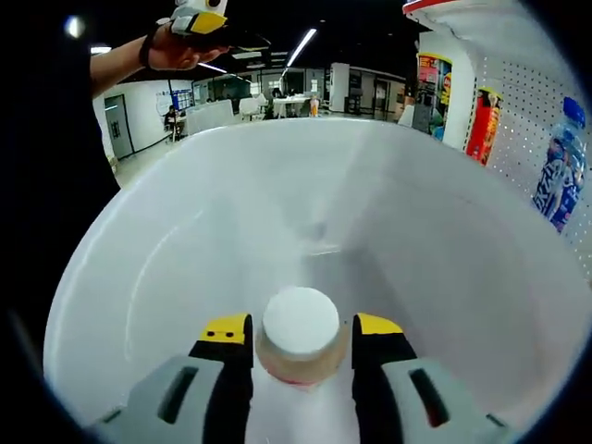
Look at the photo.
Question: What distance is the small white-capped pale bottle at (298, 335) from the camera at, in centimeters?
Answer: The picture puts the small white-capped pale bottle at (298, 335) at a depth of 7.9cm.

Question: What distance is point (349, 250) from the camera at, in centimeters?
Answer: The picture puts point (349, 250) at a depth of 33.8cm.

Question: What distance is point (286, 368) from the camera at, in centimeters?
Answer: The picture puts point (286, 368) at a depth of 7.9cm.

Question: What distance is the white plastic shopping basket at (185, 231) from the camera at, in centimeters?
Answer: The picture puts the white plastic shopping basket at (185, 231) at a depth of 16.0cm.

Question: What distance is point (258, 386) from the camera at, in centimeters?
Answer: The picture puts point (258, 386) at a depth of 16.7cm.

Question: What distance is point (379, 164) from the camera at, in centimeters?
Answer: The picture puts point (379, 164) at a depth of 26.1cm.

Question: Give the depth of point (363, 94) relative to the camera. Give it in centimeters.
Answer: Point (363, 94) lies at roughly 540.6cm from the camera.

